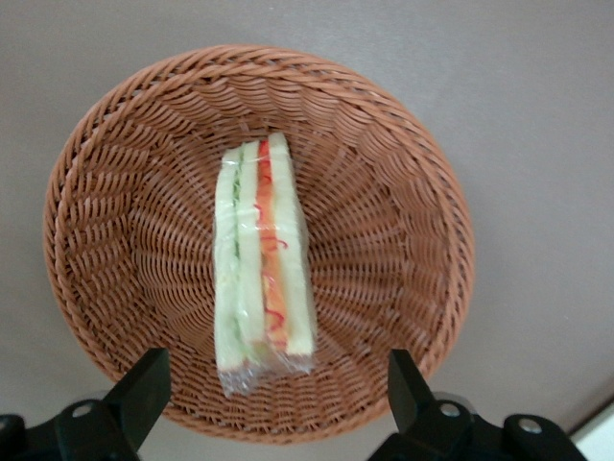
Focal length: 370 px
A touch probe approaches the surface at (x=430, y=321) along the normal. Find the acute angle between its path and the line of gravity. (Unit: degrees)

58 deg

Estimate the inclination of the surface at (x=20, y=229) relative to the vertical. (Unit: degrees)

90 deg

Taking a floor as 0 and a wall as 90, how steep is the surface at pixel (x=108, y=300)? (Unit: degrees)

65 deg

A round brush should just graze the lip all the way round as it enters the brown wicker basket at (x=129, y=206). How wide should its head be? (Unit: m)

0.272 meters

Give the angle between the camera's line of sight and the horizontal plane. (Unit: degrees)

71 deg

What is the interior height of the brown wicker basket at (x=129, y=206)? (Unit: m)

0.045 meters

